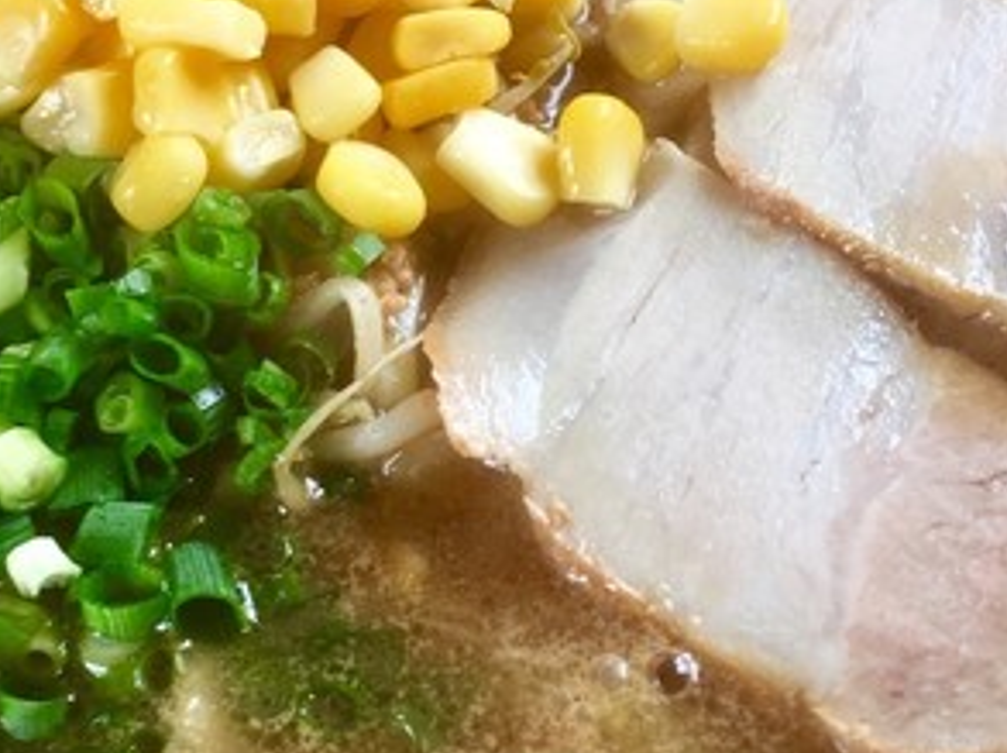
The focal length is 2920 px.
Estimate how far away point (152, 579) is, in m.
0.250
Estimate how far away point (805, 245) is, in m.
0.260
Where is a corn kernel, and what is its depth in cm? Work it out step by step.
Position in the image: (190, 22)
Edges: (122, 15), (262, 32)
Size in pixels = √((262 - 122)² + (32 - 15)²) = 141 px
Real size ≈ 1.3 cm
Depth = focal length × real size / size in pixels = 2920 × 1.3 / 141 = 26.9 cm
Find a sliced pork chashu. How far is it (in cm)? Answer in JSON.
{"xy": [826, 496], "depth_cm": 24.6}
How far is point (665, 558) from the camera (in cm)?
24.7
